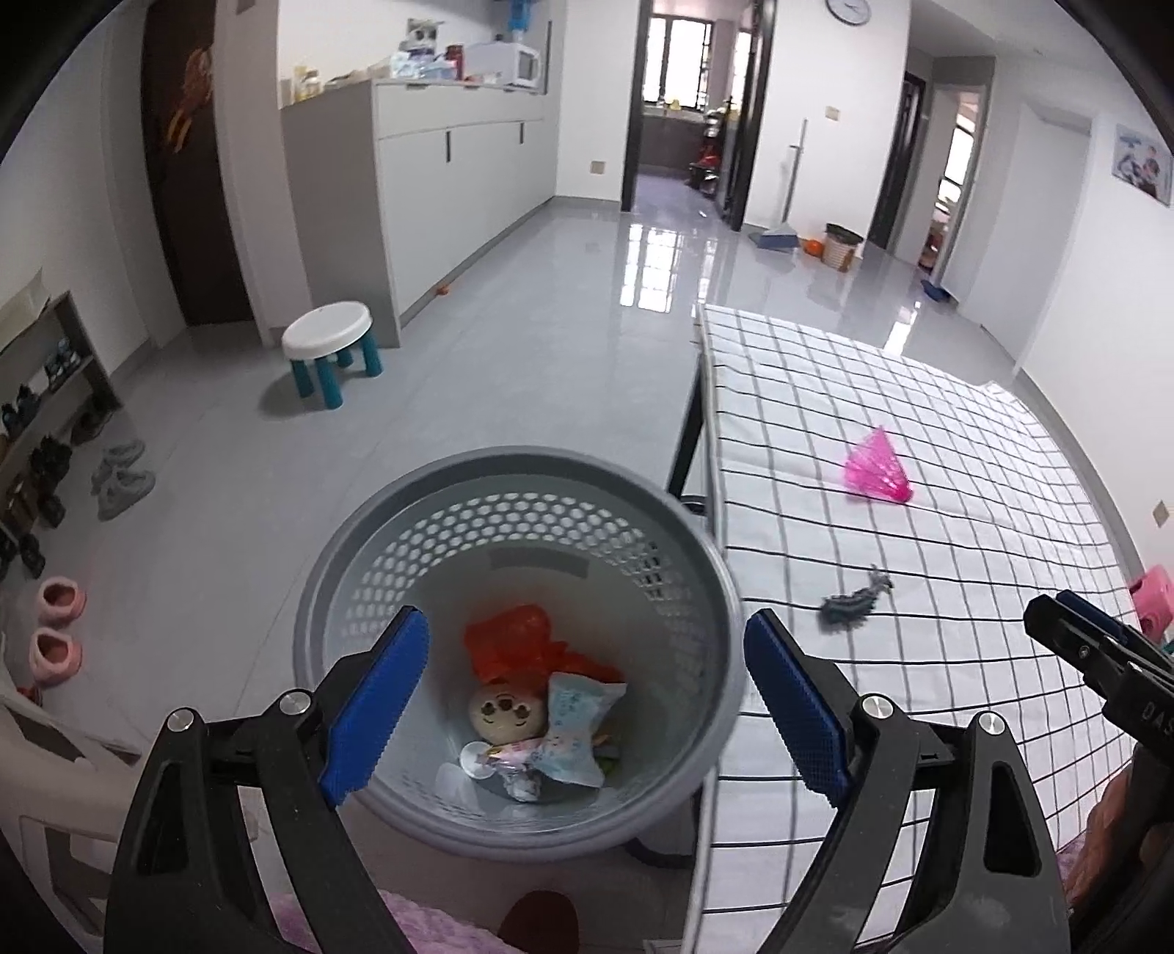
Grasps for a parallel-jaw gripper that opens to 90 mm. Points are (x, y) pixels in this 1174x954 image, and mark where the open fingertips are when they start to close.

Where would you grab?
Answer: [[847, 446], [901, 504]]

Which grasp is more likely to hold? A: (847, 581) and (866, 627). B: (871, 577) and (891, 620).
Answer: A

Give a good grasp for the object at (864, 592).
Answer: [[834, 573], [865, 640]]

